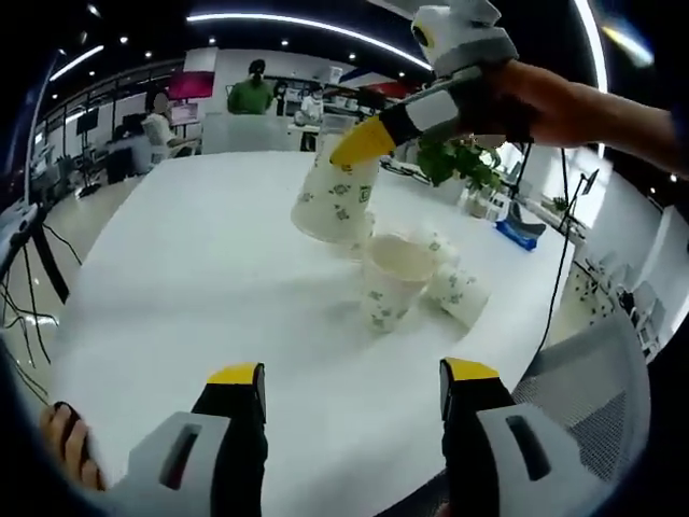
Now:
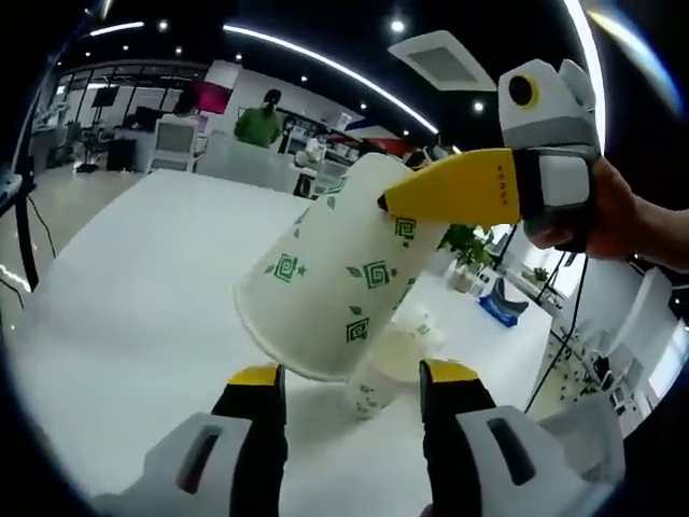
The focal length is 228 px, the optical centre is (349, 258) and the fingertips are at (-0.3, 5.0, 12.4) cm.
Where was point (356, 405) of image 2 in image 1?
[372, 318]
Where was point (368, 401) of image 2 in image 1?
[380, 309]
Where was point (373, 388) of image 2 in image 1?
[381, 292]
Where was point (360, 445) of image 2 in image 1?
[379, 358]
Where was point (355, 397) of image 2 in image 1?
[369, 309]
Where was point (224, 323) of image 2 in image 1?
[247, 277]
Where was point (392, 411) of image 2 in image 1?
[409, 326]
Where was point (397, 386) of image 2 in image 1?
[405, 286]
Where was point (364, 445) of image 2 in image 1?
[383, 358]
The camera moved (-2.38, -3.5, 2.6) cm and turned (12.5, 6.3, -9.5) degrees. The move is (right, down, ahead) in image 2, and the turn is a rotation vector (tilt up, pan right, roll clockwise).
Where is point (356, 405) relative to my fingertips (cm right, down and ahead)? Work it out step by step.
Match in image 1: (372, 318)
Lens distortion: too large to triangulate
Depth by eye: about 20.2 cm
Right of the camera: about 0.8 cm
Down from the camera: about 15.3 cm
From the fingertips = (right, down, depth) - fingertips = (0.8, 15.3, 20.2) - (-0.3, 5.0, 12.4) = (1.1, 10.3, 7.8) cm
Would closing now pinch that exact spot? no
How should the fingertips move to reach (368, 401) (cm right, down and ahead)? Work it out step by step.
Match in image 1: (380, 309)
Lens distortion: too large to triangulate
Depth by eye: about 19.4 cm
Right of the camera: about 1.9 cm
Down from the camera: about 14.1 cm
From the fingertips = (right, down, depth) - fingertips = (1.9, 14.1, 19.4) - (-0.3, 5.0, 12.4) = (2.2, 9.1, 7.0) cm
Would closing now pinch that exact spot? no
